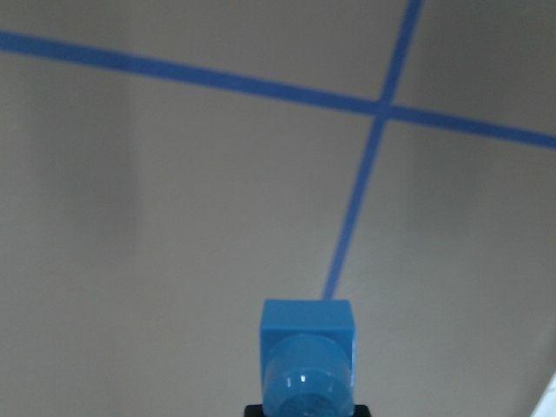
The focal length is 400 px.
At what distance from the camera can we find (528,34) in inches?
10.88

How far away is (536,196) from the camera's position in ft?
1.110

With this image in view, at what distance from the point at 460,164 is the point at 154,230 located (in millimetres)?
232

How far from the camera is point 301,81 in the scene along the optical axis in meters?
0.260

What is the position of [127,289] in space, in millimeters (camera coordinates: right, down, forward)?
(-108, 56, 289)

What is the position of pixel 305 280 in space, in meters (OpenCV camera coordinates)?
(0.021, 0.055, 0.320)

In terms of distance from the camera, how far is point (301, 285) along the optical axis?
1.055 ft

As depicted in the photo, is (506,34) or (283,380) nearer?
(283,380)

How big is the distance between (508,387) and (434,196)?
263 millimetres

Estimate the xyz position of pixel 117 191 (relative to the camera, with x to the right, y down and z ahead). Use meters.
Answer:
(-0.103, -0.012, 0.258)

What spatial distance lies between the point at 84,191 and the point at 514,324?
0.400 meters

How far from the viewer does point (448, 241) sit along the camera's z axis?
33.6cm

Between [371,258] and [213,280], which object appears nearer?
[213,280]

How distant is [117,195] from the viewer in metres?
0.259

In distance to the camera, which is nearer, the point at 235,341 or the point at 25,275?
the point at 25,275

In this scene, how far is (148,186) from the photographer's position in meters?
0.262

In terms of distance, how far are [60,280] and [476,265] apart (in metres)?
0.331

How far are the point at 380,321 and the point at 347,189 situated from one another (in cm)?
13.1

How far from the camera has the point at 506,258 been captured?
358mm

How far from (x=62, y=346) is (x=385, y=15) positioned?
0.320 metres

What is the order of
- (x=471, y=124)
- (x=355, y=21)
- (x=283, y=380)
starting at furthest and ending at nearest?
(x=471, y=124) → (x=355, y=21) → (x=283, y=380)

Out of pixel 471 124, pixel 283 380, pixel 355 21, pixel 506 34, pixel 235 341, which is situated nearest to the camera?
pixel 283 380

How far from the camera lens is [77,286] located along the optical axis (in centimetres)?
28.0
